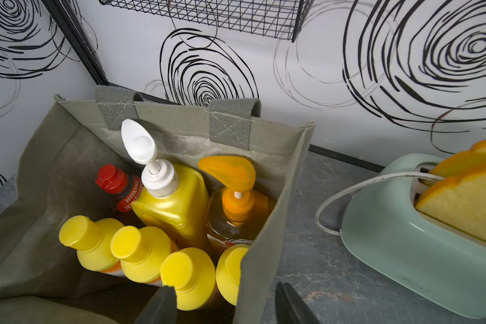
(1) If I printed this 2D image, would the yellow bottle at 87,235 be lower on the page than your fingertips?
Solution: No.
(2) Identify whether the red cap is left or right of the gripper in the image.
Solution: The lateral correction needed for the red cap is to the left.
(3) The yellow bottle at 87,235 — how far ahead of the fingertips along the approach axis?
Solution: Projected onto the approach axis, the distance from the fingertips to the yellow bottle at 87,235 comes to 0.086 metres.
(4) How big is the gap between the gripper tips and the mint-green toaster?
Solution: The mint-green toaster sits 0.329 metres from the gripper's fingertips.
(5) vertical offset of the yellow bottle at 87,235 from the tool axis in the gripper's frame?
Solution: In the tool frame, the vertical correction needed to align with the yellow bottle at 87,235 is 0.044 metres down.
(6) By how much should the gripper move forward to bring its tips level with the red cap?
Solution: Along the gripper's pointing direction, the red cap lies ahead of the fingertips by 0.153 metres.
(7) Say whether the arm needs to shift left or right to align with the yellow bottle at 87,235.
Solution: Relative to my fingers, the yellow bottle at 87,235 is on my left.
